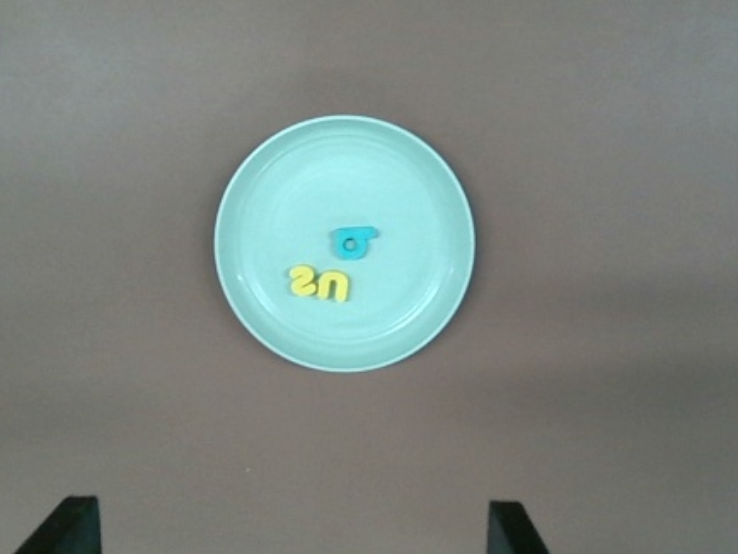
Camera-to-surface at (348, 118) range? Give it in centimeters. Leave out the unit.
=> 48.4
Find the distance between the surface at (57, 5) and the surface at (426, 474). Give it in centimeters. Leave out the unit.
=> 48.2
In this picture, how far from the camera is the surface at (198, 26)? Give it in centimeters. Leave out the unit.
=> 49.8
need distance the surface at (432, 309) to the surface at (377, 157)
Give it in centimeters. Leave out the unit.
=> 12.6
From where this photo was taken, how far away is the surface at (57, 5)? Give it in centimeters. Leave out the unit.
=> 49.6
depth of the surface at (542, 360)
Give it in centimeters. Leave out the unit.
=> 54.7
Checking: how far is the surface at (198, 26) from the surface at (542, 360)? Give it in centimeters. Leave out the unit.
=> 38.0
